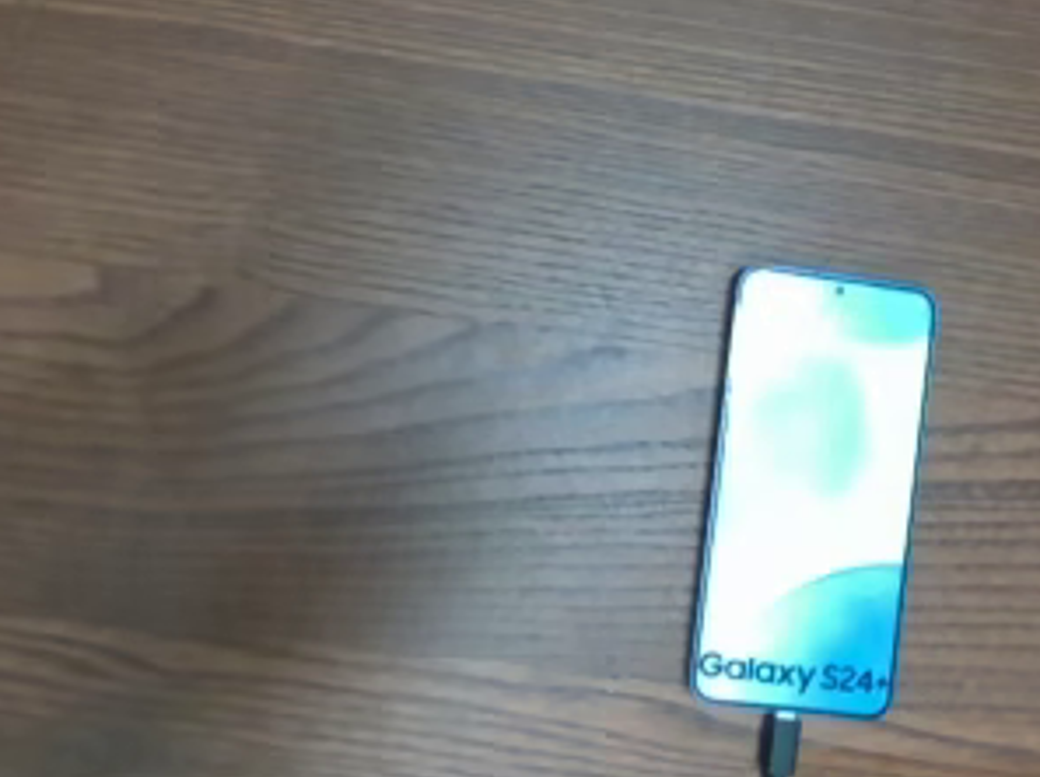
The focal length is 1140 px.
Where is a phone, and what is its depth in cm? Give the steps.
Location: (810, 512)
Edge pixels: (788, 707), (837, 276)
Span in pixels = √((837 − 788)² + (707 − 276)²) = 434 px
Physical span ≈ 15.6 cm
Depth = focal length × physical span / span in pixels = 1140 × 15.6 / 434 = 41.0 cm
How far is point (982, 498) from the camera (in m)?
0.43
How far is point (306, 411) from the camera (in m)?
0.40
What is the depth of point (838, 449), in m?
0.41
